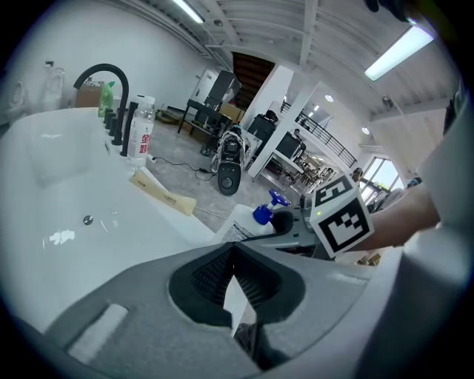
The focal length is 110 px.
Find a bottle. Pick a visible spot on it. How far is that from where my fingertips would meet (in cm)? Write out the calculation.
Where the fingertips would meet: pixel (243, 238), depth ≈ 11.0 cm
Bottle: pixel (246, 223), depth ≈ 18.0 cm
Ahead = object depth − fingertip depth = 18.0 − 11.0 = 7.0 cm
Right of the fingertips ≈ 1.0 cm
Down from the fingertips ≈ 0.7 cm
Total distance = √(ahead² + right² + down²) = √(7.0² + 1.0² + 0.7²) = 7.1 cm
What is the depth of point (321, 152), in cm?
646.1
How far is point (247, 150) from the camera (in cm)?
203.4
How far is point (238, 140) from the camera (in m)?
1.475
